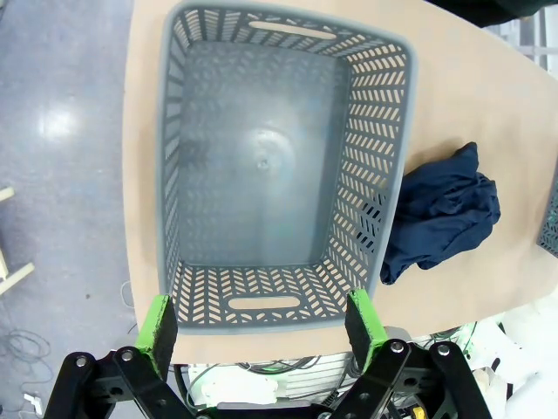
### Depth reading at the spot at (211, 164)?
roughly 36.3 centimetres

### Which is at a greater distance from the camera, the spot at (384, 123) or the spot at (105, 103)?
the spot at (105, 103)

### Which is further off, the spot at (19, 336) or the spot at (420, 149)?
the spot at (19, 336)

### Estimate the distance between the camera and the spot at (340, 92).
roughly 36.8 centimetres

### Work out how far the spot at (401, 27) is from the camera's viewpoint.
roughly 35.7 centimetres

